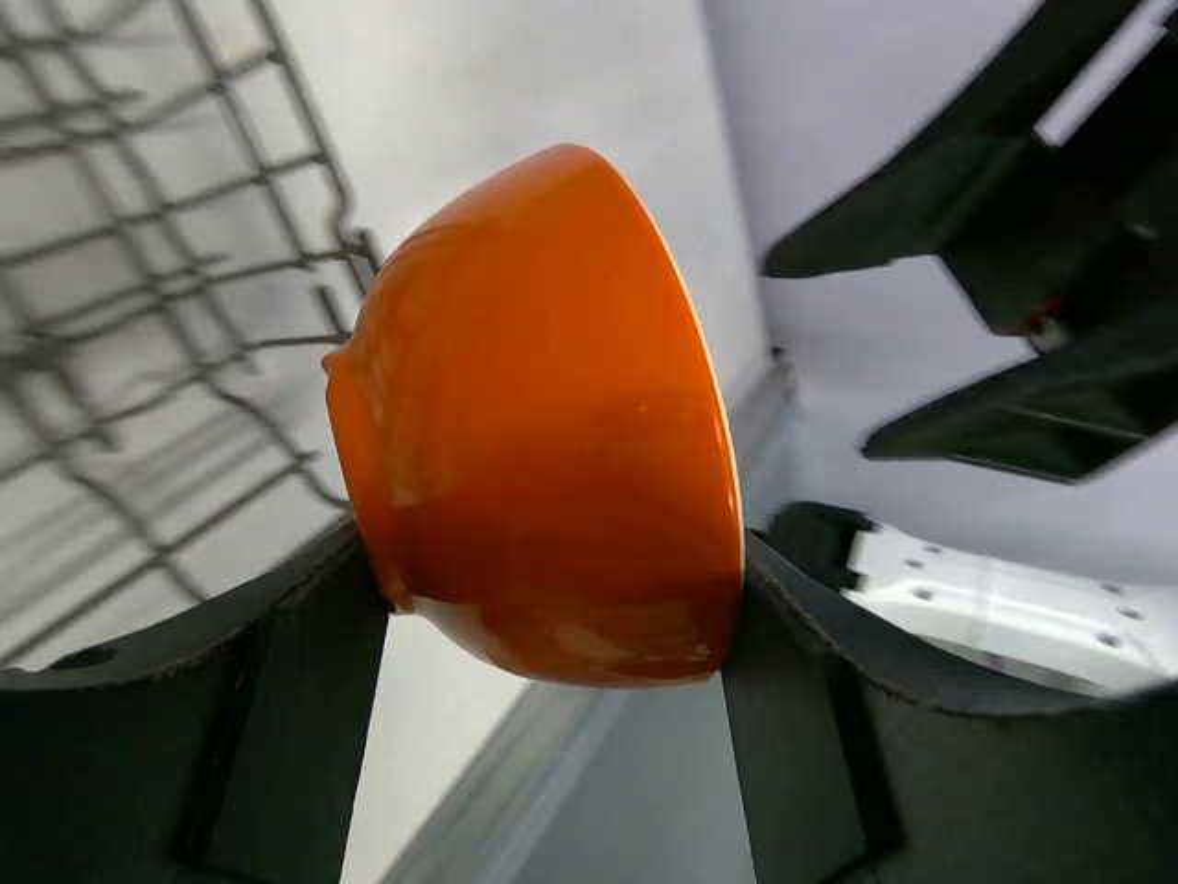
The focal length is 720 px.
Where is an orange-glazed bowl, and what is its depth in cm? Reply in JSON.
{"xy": [525, 406], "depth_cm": 10.7}
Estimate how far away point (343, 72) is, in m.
0.330
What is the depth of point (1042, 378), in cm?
17.8
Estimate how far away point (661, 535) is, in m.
0.108
